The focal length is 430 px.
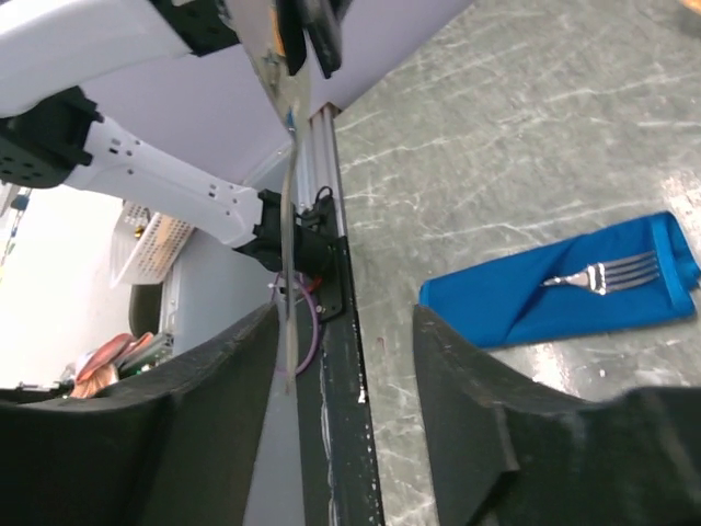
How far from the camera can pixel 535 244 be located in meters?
0.430

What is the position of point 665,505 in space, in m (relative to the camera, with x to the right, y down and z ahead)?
(0.021, 0.017, 0.030)

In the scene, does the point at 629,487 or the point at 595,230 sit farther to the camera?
the point at 595,230

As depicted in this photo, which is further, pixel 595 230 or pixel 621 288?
pixel 595 230

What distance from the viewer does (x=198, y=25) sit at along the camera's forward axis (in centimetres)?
24.7

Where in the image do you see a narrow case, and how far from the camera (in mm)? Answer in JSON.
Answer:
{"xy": [548, 294], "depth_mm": 394}

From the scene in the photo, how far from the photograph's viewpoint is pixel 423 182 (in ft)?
1.835

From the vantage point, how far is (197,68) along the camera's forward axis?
675 mm

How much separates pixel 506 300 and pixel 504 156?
17.6 centimetres

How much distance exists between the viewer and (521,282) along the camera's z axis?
40.4cm

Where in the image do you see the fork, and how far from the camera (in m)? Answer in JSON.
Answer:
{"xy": [601, 274], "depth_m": 0.369}

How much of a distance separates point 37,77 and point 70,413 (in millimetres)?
346

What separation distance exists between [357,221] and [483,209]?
0.199 metres

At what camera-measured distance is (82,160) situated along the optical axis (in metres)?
0.377

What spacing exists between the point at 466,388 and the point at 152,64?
74.5 centimetres

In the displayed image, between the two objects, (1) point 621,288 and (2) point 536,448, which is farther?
(1) point 621,288

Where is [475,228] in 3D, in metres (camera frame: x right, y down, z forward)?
(0.131, -0.036, 0.483)

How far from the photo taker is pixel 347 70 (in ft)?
2.323

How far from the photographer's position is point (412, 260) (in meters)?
0.532
